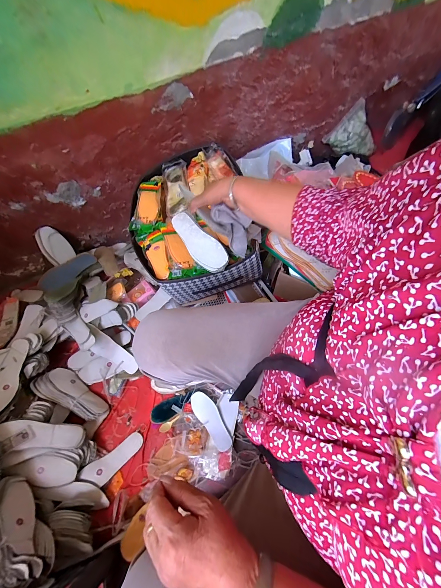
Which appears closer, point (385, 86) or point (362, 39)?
point (362, 39)

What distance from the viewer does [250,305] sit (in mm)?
433

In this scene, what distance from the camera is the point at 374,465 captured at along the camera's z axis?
16.2 centimetres

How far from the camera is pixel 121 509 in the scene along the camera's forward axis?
2.101ft

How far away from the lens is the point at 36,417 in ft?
2.203

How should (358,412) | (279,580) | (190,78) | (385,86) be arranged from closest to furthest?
(358,412) < (279,580) < (190,78) < (385,86)

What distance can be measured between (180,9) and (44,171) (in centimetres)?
62.4

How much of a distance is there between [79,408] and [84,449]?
11.3cm

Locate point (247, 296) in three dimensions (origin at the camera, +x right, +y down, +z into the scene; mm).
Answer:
(95, 7, 834)

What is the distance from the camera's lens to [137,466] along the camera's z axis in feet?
2.223

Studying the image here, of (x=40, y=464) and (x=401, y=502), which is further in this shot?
(x=40, y=464)

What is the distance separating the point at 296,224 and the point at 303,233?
0.059ft

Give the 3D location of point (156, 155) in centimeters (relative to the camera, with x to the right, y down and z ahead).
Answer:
(-23.8, -51.5, 88.2)

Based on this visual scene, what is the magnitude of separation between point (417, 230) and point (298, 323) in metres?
0.142

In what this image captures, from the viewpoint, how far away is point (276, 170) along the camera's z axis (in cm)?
92.6

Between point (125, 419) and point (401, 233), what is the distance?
0.835 metres

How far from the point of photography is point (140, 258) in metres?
0.674

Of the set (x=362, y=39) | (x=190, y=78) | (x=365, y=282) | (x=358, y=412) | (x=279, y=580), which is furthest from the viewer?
(x=362, y=39)

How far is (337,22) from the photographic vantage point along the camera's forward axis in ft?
2.691

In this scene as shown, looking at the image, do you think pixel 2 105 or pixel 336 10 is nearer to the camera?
pixel 2 105

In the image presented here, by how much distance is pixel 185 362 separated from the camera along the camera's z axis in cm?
37.1

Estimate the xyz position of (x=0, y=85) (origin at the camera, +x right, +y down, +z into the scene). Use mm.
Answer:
(-537, -510, 577)

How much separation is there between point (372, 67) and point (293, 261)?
1.044 m
